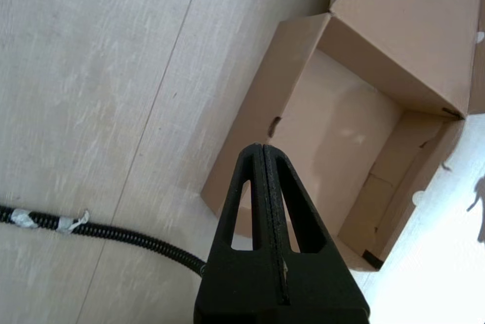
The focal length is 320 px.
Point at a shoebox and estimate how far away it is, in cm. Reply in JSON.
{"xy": [379, 71], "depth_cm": 50.6}
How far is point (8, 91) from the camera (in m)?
0.42
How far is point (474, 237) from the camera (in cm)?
88.0
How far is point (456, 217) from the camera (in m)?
0.82
